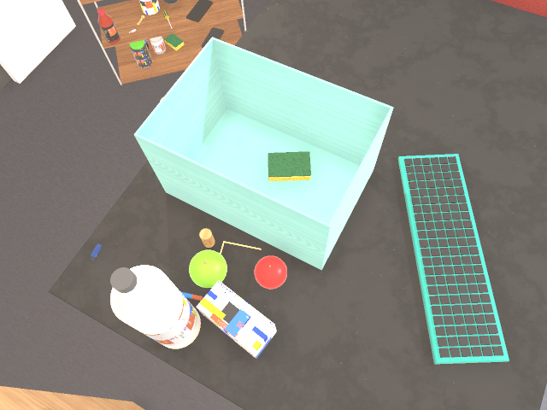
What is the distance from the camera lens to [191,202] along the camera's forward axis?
37.47 inches

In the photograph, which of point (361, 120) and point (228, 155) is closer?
point (361, 120)

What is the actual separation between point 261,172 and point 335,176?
0.164 metres

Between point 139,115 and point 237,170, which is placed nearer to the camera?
point 237,170

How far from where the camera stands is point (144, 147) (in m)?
0.808

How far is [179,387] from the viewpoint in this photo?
5.431ft

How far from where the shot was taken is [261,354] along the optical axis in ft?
2.701

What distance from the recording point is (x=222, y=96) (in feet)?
3.350

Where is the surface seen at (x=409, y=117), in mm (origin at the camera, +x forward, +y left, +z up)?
(1042, -319, 205)

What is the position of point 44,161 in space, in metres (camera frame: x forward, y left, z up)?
(2.115, 1.090, 0.205)

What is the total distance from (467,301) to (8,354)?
1.707m

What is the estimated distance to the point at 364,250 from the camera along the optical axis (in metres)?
0.904

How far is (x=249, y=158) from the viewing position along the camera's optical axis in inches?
39.63

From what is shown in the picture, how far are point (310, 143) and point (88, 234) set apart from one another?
1313 mm

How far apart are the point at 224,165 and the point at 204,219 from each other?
0.135m

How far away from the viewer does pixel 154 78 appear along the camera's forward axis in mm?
2315

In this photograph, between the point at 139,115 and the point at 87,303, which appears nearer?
the point at 87,303
